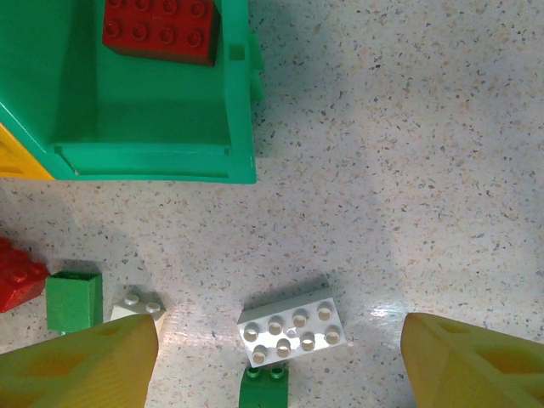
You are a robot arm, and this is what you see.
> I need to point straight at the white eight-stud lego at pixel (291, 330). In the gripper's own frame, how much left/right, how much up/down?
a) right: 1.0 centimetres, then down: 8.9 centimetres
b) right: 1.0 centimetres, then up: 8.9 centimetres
a
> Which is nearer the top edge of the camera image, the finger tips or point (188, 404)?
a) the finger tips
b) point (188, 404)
a
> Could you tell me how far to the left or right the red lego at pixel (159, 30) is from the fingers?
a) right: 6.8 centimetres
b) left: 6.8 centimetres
b
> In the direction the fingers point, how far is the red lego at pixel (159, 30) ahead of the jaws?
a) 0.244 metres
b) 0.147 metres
b
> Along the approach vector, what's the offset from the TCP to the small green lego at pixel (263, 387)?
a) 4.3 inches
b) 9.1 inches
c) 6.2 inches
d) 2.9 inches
d
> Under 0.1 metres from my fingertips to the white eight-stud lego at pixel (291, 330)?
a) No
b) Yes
a
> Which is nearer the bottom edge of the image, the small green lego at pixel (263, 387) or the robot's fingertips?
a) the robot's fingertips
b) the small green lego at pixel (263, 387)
b
